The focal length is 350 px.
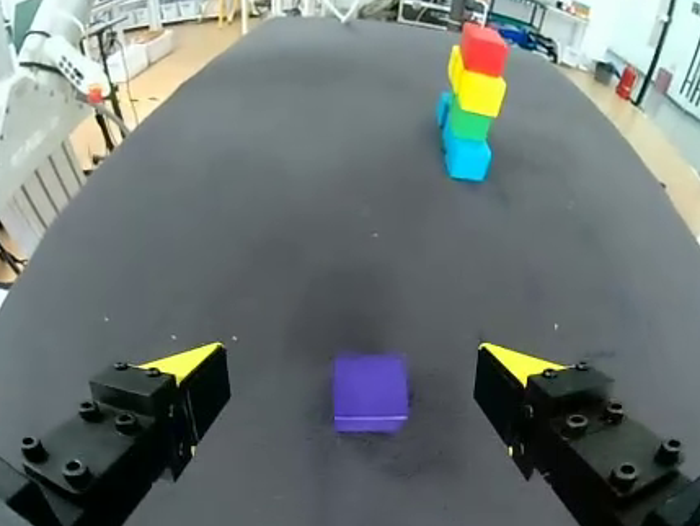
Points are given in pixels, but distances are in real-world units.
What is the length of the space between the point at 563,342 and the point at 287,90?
0.380 metres

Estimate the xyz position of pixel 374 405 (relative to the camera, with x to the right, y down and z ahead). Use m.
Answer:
(0.009, 0.058, 0.132)

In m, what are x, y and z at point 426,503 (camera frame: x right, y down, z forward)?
(0.034, 0.114, 0.130)

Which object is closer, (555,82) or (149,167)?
(149,167)

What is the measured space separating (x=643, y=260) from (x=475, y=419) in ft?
0.766

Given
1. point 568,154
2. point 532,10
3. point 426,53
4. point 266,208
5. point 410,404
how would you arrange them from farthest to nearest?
point 532,10
point 426,53
point 568,154
point 266,208
point 410,404

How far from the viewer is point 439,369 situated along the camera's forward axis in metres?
0.175

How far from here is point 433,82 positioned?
1.373ft

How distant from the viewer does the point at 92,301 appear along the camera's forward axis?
0.180 metres

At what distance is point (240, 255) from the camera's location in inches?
8.48

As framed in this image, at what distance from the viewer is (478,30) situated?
0.228 metres

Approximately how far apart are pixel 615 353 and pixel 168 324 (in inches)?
11.28

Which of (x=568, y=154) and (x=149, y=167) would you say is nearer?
(x=149, y=167)

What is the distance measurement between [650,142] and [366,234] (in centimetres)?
358.2

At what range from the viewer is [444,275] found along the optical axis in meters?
0.216

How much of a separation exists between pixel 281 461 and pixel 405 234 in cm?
16.4

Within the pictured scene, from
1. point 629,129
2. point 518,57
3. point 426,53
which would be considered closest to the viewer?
point 426,53

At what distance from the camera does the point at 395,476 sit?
0.139 metres

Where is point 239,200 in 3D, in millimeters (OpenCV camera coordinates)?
(-84, -46, 248)

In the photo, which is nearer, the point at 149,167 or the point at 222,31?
the point at 149,167

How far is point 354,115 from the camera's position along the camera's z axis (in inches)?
13.31

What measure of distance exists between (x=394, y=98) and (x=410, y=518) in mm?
398

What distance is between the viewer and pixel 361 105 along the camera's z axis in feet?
1.165
